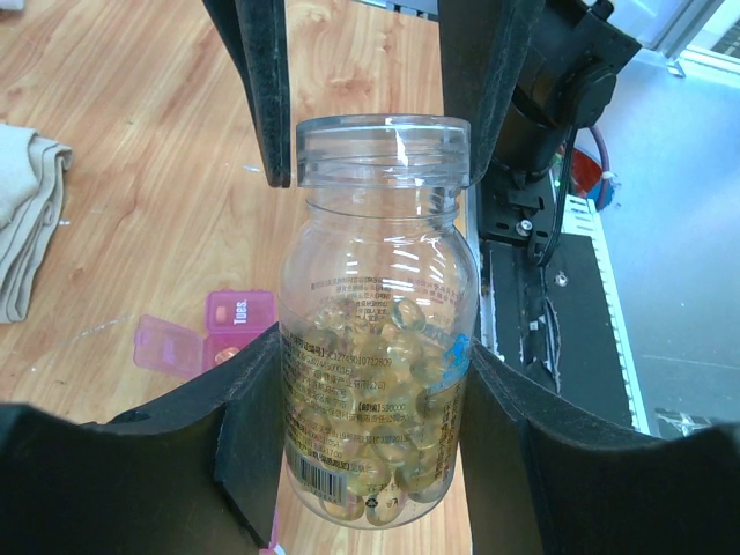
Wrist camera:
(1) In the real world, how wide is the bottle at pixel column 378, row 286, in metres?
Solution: Close to 0.047 metres.
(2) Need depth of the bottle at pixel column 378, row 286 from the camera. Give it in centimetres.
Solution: It's 9.5 centimetres away.
